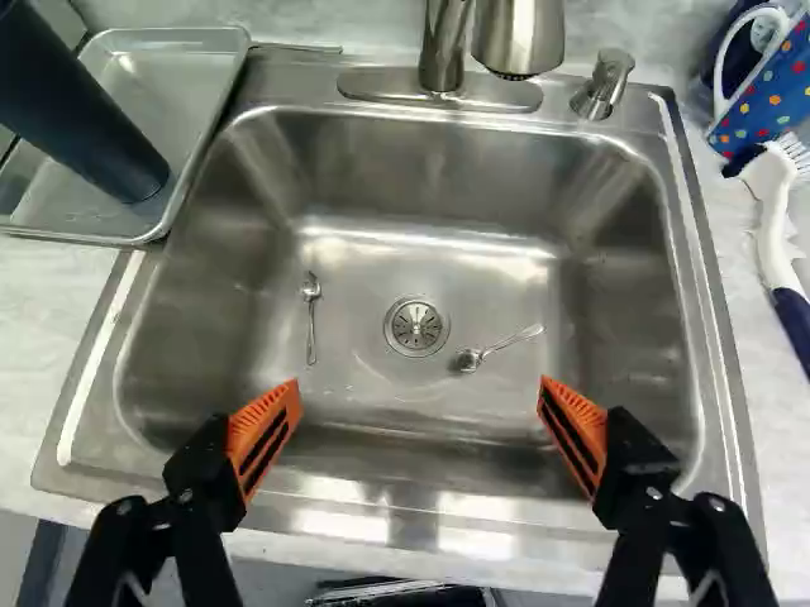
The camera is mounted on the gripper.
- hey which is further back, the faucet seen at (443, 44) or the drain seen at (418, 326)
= drain
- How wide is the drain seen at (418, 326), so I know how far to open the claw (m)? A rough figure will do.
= 0.11
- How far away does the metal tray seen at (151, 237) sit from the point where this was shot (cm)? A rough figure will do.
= 29
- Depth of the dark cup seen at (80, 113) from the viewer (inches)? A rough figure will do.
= 10
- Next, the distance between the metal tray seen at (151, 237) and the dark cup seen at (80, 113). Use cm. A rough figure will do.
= 11
